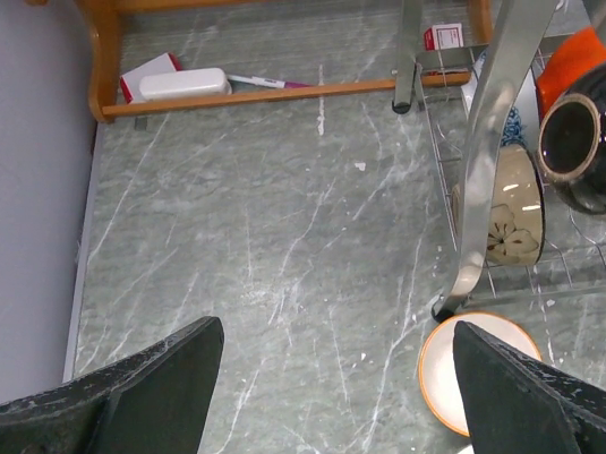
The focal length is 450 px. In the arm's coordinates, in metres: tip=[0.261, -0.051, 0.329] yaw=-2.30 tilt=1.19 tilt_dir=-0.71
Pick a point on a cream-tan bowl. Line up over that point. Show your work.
Cream-tan bowl: at (437, 376)
Spot straight below the gripper: (355, 390)
Offset right in the picture ≈ 0.080 m
Offset up in the picture ≈ 0.012 m
Picture right, in the arm's axes = (cos(yaw), sin(yaw)) = (cos(-2.30), sin(-2.30)) = (-0.666, -0.746)
Picture up, in the arm's axes = (-sin(yaw), cos(yaw)) = (0.746, -0.666)
Move = offset right × picture right + offset up × picture up = 0.080 × (-0.666, -0.746) + 0.012 × (0.746, -0.666) = (-0.044, -0.068) m
New position = tip + move = (0.261, -0.051) + (-0.044, -0.068) = (0.217, -0.119) m
Distance to move = √((-0.044)² + (-0.068)²) = 0.081 m
Lined up already (within 0.02 m)? 0.081 ≥ 0.02, so no
